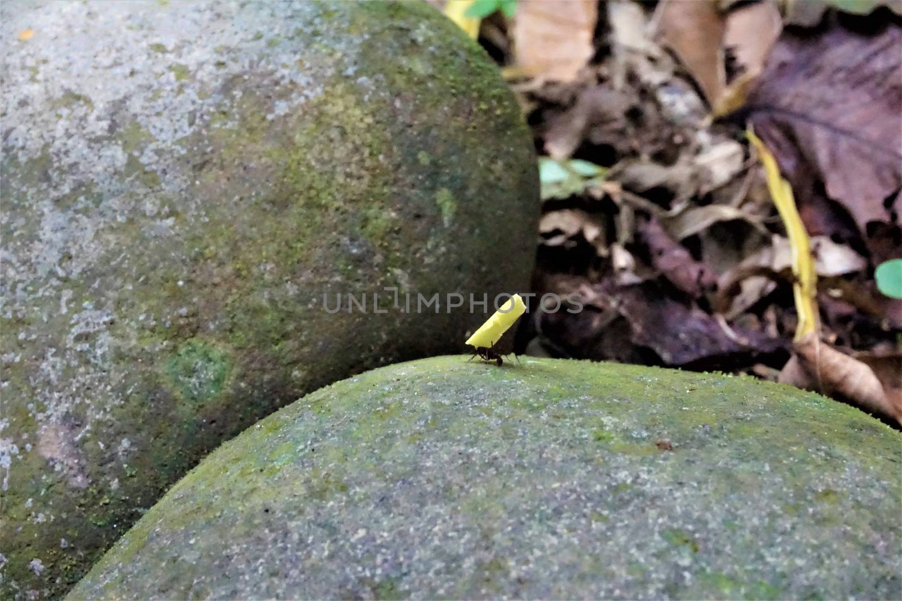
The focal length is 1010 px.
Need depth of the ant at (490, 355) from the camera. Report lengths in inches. about 7.2 in
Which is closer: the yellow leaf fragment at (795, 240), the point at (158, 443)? the point at (158, 443)
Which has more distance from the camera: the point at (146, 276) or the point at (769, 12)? the point at (769, 12)
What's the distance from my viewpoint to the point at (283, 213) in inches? about 7.3 in
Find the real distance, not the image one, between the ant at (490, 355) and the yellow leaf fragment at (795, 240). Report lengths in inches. about 3.8 in
